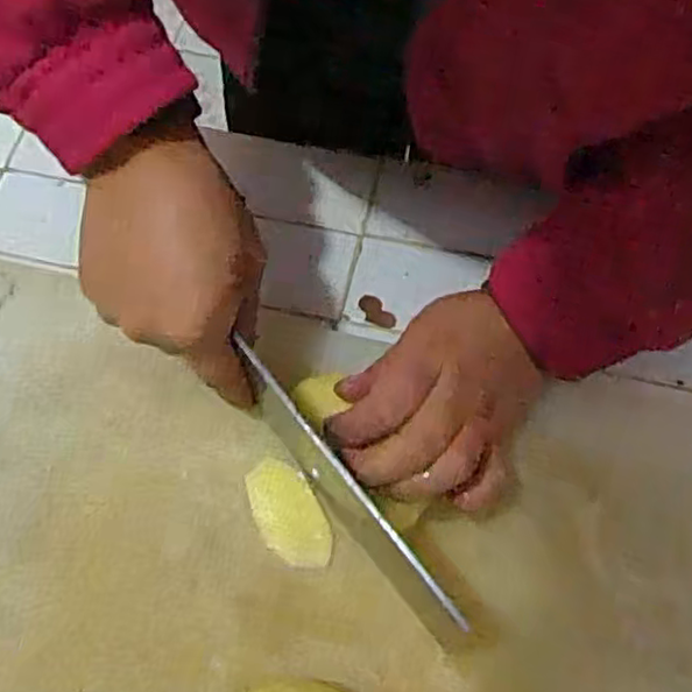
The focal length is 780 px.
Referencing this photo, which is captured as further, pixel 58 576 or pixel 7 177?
pixel 7 177

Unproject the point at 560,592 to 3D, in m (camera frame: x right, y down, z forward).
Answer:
(0.106, 0.121, 0.386)

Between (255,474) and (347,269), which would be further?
(347,269)

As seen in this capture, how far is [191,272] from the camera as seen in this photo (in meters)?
0.334

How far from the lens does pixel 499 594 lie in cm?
38.7

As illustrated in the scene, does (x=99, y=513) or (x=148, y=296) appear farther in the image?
(x=99, y=513)

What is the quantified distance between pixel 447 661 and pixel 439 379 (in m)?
0.134

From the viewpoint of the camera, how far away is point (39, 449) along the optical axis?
427 mm

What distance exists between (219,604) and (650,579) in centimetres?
21.1

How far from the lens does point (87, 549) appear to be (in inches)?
15.87

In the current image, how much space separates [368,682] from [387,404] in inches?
5.27

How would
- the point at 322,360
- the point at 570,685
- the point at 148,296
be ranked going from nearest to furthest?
the point at 148,296 → the point at 570,685 → the point at 322,360

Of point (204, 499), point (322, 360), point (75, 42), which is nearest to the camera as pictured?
point (75, 42)

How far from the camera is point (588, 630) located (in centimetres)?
37.7

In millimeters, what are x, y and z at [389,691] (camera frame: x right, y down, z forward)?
(21, 162, 371)

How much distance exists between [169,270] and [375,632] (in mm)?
197

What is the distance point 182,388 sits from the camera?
1.406ft

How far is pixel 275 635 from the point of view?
0.383m

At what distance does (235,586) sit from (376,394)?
0.123 m

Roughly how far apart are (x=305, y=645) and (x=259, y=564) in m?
0.045

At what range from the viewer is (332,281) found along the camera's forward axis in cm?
47.5

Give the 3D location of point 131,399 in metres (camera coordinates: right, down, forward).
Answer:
(-0.117, 0.029, 0.432)

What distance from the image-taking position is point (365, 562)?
391mm
